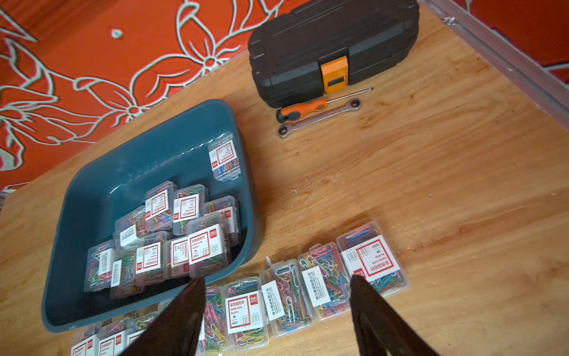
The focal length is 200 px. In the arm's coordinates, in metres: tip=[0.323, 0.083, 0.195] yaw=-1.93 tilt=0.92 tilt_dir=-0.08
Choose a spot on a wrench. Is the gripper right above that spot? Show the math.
Wrench: pixel (352, 105)
Spot straight below the gripper: (326, 275)
Offset right in the picture ≈ 0.058 m
Offset up in the picture ≈ 0.226 m
Picture right, in the arm's axes = (cos(yaw), sin(yaw)) = (cos(-1.93), sin(-1.93)) = (-0.352, -0.936)
Picture up, in the arm's axes = (-sin(yaw), cos(yaw)) = (0.936, -0.352)
Move = offset right × picture right + offset up × picture up = 0.058 × (-0.352, -0.936) + 0.226 × (0.936, -0.352) = (0.191, -0.134) m
New position = tip + move = (0.323, 0.083) + (0.191, -0.134) = (0.514, -0.051) m
Length of the move = √(0.191² + (-0.134)²) = 0.233 m
Lined up (within 0.02 m)? 0.233 ≥ 0.02, so no
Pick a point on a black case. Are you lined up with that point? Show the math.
Black case: pixel (366, 30)
Spot straight below the gripper: (326, 275)
Offset right in the picture ≈ 0.086 m
Offset up in the picture ≈ 0.285 m
Picture right, in the arm's axes = (cos(yaw), sin(yaw)) = (cos(-1.93), sin(-1.93)) = (-0.352, -0.936)
Picture up, in the arm's axes = (-sin(yaw), cos(yaw)) = (0.936, -0.352)
Move = offset right × picture right + offset up × picture up = 0.086 × (-0.352, -0.936) + 0.285 × (0.936, -0.352) = (0.236, -0.181) m
New position = tip + move = (0.323, 0.083) + (0.236, -0.181) = (0.559, -0.098) m
Length of the move = √(0.236² + (-0.181)²) = 0.297 m
Lined up (within 0.02 m)? 0.297 ≥ 0.02, so no
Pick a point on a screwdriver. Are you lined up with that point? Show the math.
Screwdriver: pixel (295, 111)
Spot straight below the gripper: (326, 275)
Offset right in the picture ≈ -0.029 m
Offset up in the picture ≈ 0.222 m
Picture right, in the arm's axes = (cos(yaw), sin(yaw)) = (cos(-1.93), sin(-1.93)) = (-0.352, -0.936)
Picture up, in the arm's axes = (-sin(yaw), cos(yaw)) = (0.936, -0.352)
Move = offset right × picture right + offset up × picture up = -0.029 × (-0.352, -0.936) + 0.222 × (0.936, -0.352) = (0.218, -0.051) m
New position = tip + move = (0.323, 0.083) + (0.218, -0.051) = (0.541, 0.032) m
Length of the move = √(0.218² + (-0.051)²) = 0.224 m
Lined up (within 0.02 m)? 0.224 ≥ 0.02, so no
